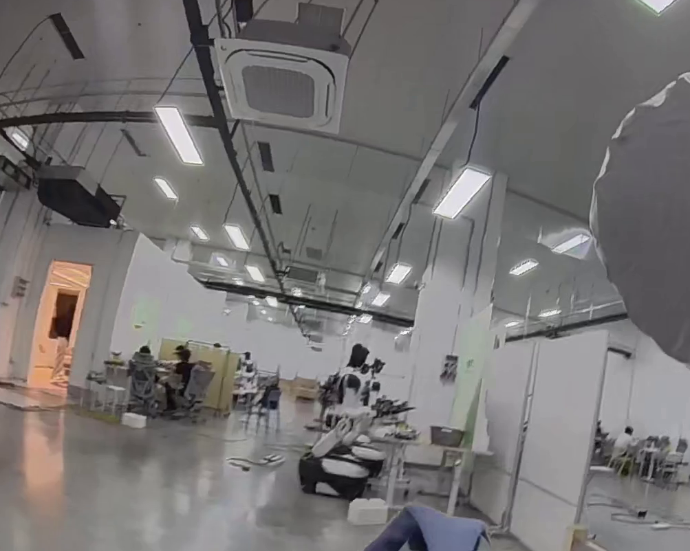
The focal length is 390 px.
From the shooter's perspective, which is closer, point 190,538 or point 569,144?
point 190,538

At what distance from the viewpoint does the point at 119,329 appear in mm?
6526

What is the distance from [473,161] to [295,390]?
18.437ft

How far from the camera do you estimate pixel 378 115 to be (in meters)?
6.192

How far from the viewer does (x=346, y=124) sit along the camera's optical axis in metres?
6.613

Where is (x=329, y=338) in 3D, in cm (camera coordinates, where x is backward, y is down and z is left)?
(-846.2, 133.9, 35.4)

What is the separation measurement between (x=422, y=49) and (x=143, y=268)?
19.723 feet

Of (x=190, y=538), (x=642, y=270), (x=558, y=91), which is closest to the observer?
(x=642, y=270)

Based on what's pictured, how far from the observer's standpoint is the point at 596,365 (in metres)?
2.170

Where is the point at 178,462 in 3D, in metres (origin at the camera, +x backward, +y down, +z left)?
(-3.862, 1.910, 1.971)

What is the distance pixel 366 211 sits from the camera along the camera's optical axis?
30.591ft

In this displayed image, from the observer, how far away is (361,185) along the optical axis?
8.237m

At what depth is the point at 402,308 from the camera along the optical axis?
873.9 centimetres

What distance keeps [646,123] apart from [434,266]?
18.602ft

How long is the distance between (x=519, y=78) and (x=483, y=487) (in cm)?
509.1

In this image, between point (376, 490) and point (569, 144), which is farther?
point (569, 144)

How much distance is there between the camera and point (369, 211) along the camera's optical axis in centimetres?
925.8

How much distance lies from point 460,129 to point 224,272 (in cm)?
622.7

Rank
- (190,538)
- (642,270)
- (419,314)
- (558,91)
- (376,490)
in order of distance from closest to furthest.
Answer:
(642,270) → (190,538) → (376,490) → (558,91) → (419,314)

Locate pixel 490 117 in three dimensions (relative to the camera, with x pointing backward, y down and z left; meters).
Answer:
(-5.478, -2.509, -2.018)

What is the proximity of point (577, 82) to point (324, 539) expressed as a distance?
18.848ft

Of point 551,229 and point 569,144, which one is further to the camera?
point 551,229

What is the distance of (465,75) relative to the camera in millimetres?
4856
